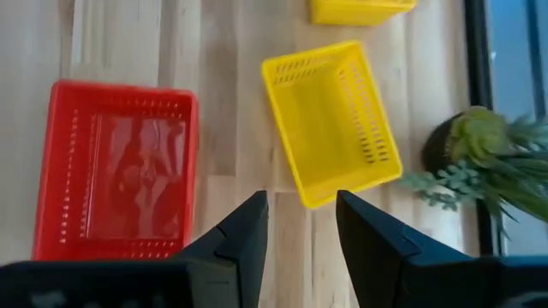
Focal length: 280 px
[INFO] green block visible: No.
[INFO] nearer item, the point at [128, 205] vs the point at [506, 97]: point at [128, 205]
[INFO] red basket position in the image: [116, 171]
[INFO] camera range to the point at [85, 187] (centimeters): 27.8
